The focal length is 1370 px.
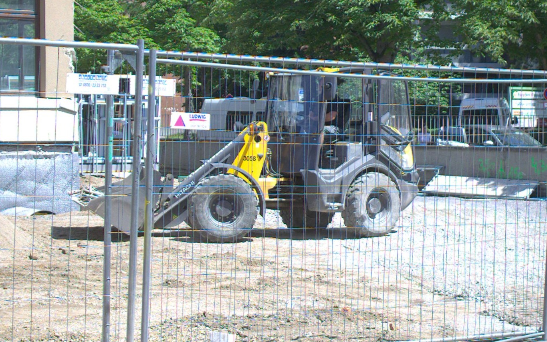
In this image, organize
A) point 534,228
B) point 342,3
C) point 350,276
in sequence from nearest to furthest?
point 350,276
point 534,228
point 342,3

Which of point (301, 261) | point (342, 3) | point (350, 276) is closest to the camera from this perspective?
point (350, 276)

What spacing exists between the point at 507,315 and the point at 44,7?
60.7 ft

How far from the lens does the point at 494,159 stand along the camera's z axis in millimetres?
31799

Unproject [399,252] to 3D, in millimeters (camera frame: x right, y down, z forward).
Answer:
(1636, 1052, 17839)

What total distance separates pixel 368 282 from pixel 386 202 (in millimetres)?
5431

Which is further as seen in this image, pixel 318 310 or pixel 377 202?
pixel 377 202

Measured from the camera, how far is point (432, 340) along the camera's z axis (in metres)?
10.3

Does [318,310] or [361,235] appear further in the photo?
[361,235]

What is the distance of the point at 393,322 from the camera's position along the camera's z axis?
11.6 meters

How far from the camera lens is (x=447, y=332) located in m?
11.2

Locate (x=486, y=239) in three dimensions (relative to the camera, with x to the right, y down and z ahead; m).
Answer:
(3.05, 0.98, 19.62)

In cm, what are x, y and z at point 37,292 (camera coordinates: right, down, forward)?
(-220, 111, 1280)

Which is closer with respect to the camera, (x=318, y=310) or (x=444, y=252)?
(x=318, y=310)

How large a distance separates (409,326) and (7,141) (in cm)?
1793

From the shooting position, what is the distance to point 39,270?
15116 millimetres

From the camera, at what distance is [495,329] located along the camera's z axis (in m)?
11.5

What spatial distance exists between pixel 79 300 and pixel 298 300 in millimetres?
2082

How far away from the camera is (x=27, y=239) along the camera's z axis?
664 inches

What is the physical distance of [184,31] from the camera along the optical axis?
47.4 metres

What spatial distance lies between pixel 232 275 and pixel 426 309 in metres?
3.10

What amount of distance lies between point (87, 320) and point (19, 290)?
195cm

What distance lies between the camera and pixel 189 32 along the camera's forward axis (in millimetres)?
46868
